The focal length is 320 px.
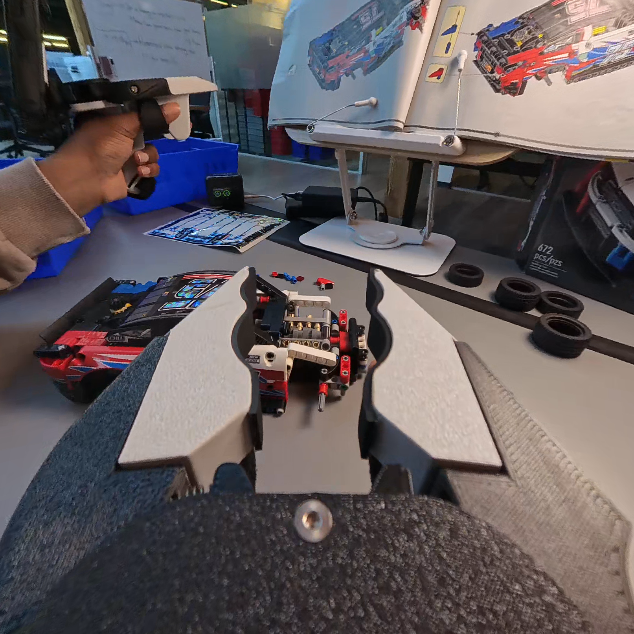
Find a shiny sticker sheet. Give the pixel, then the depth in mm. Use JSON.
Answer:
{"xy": [219, 228], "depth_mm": 542}

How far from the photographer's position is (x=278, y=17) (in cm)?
386.7

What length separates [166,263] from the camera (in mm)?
445

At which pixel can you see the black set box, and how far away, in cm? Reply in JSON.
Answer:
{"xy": [607, 232], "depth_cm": 35.0}

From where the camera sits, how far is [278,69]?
1.489 feet

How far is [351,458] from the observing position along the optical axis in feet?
0.719

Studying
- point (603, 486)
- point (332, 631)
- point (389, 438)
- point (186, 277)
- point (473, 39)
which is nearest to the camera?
point (332, 631)

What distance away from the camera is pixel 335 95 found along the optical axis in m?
0.408

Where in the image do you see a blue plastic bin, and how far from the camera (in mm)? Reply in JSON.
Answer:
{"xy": [190, 171], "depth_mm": 650}

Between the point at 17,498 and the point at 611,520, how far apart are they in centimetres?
34.8

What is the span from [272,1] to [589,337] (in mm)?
5821

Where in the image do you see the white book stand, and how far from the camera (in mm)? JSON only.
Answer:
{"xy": [378, 244], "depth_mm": 491}

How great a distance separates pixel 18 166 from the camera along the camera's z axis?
0.279m

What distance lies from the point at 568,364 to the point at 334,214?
443 millimetres

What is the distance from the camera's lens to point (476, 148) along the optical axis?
1.132 ft

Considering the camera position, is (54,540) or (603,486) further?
(603,486)

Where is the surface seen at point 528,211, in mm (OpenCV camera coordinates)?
(305, -153, 448)

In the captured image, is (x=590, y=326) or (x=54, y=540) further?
(x=590, y=326)

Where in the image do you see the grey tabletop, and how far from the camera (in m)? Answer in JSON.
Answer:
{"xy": [603, 425], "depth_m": 0.243}

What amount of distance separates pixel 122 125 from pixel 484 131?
377 millimetres

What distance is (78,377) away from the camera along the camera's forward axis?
0.233m

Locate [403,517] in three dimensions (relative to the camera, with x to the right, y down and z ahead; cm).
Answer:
(1.4, 3.1, 5.2)
